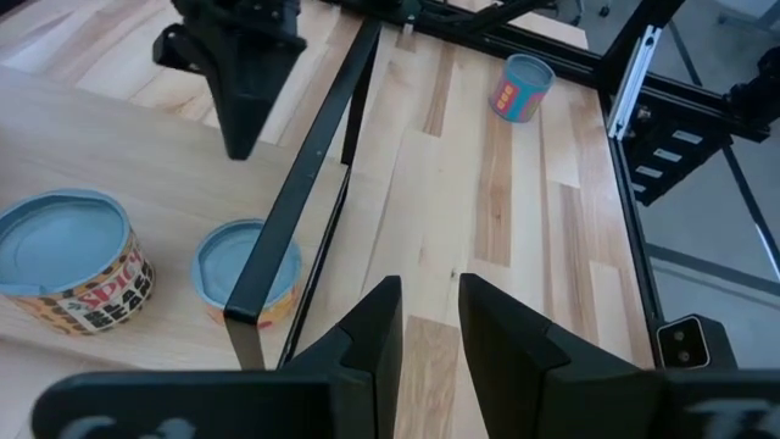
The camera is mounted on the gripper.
**left or right to line up w/ the can @ (77, 272)?**
left

**What's the distance from my viewpoint to the can @ (77, 272)?**
19.9 centimetres

